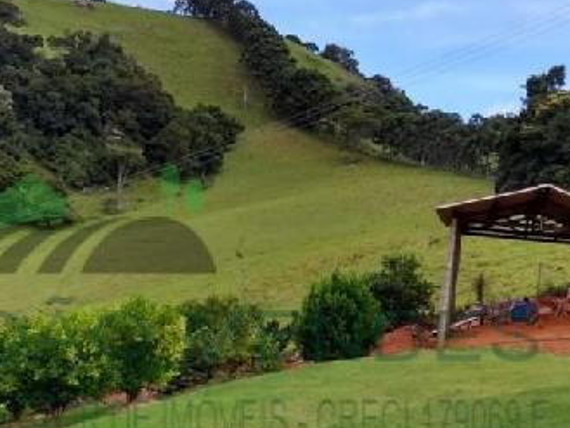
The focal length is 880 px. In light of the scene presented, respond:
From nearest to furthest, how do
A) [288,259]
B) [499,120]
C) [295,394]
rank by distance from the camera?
[295,394]
[288,259]
[499,120]

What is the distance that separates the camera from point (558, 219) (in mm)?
19947

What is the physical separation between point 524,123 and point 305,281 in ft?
86.6

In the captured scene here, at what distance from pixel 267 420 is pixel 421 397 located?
2.41 m

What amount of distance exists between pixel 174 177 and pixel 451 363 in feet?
168

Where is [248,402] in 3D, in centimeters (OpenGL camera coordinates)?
(-61, -318, -1466)

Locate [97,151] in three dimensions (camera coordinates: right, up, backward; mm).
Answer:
(-14245, 4697, -67251)

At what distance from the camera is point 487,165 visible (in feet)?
240

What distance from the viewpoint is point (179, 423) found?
13.7 m

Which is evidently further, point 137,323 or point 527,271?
point 527,271

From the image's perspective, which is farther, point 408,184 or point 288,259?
point 408,184

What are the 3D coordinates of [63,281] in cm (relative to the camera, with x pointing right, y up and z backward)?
(-936, -285, -3676)

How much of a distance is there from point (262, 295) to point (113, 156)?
3662 centimetres

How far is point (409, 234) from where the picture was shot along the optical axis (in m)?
38.9

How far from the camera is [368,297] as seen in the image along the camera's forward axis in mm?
20053

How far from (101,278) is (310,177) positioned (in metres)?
30.5

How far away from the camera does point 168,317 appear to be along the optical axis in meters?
17.6

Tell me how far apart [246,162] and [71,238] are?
82.6 ft

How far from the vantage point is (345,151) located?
73.5 m

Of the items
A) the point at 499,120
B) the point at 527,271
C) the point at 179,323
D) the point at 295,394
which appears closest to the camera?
the point at 295,394

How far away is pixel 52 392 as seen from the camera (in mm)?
16364

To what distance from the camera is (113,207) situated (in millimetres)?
57885

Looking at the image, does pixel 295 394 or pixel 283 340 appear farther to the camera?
pixel 283 340
